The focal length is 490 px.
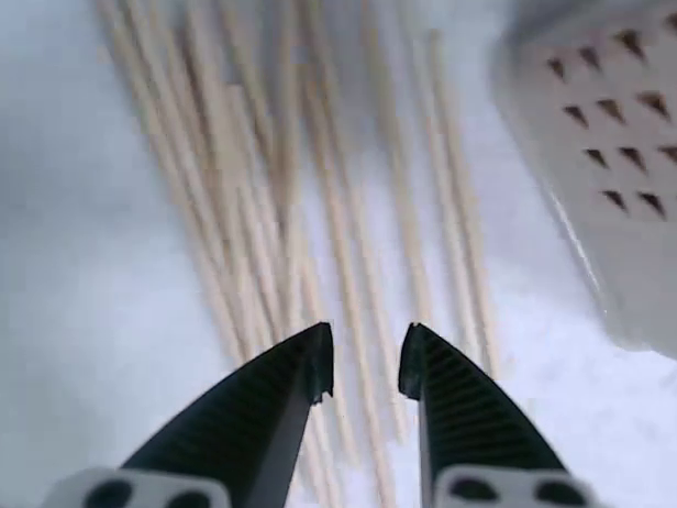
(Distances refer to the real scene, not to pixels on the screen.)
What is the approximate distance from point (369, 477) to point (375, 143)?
0.15 meters

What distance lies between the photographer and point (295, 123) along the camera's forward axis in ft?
0.60

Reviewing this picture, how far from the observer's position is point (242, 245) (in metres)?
0.19

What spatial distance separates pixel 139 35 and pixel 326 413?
0.16m

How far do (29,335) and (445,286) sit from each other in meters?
0.16

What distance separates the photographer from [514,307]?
21.9 centimetres

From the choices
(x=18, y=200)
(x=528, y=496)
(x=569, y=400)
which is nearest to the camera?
(x=528, y=496)

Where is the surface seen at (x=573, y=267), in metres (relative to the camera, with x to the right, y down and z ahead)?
(0.107, 0.006, 0.224)

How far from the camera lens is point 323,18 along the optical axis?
0.18 metres

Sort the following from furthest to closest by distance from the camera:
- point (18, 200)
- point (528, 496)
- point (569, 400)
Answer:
point (569, 400) → point (18, 200) → point (528, 496)

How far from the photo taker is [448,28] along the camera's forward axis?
19.2cm

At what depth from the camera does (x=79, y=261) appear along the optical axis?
0.576ft

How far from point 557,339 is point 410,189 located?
0.10 metres

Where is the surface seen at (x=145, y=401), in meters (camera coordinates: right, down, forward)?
(-0.072, 0.055, 0.187)

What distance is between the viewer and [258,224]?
186 millimetres

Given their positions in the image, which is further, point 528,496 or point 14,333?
point 14,333

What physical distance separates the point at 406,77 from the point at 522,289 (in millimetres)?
104

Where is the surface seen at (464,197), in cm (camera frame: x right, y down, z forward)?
(5.2, -2.4, 20.5)

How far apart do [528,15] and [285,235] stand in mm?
131

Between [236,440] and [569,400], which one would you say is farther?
[569,400]

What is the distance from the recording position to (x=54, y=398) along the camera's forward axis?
0.591 ft

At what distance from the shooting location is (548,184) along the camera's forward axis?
21.4 centimetres

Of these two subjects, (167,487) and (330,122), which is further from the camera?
(330,122)
